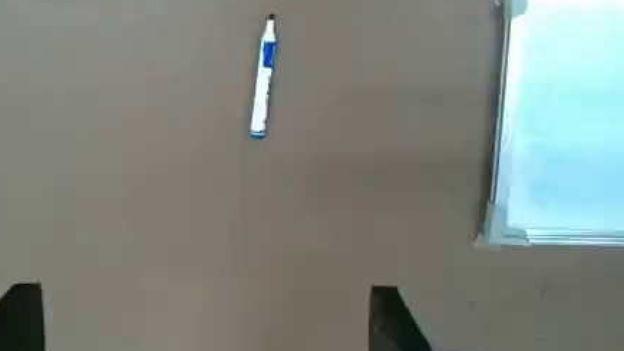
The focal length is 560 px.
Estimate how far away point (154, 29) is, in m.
0.620
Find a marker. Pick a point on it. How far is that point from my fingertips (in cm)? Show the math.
Where the fingertips would meet: pixel (209, 294), depth ~ 15.6 cm
Marker: pixel (267, 47), depth ~ 61.0 cm
Forward = object depth - fingertip depth = 61.0 - 15.6 = 45.4 cm
Right of the fingertips ~ 3.9 cm
Down from the fingertips ~ -12.3 cm
Total distance = sqrt(forward**2 + right**2 + down**2) = sqrt(45.4**2 + 3.9**2 + (-12.3)**2) = 47.2 cm
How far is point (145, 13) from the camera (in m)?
0.618
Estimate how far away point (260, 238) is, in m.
0.646
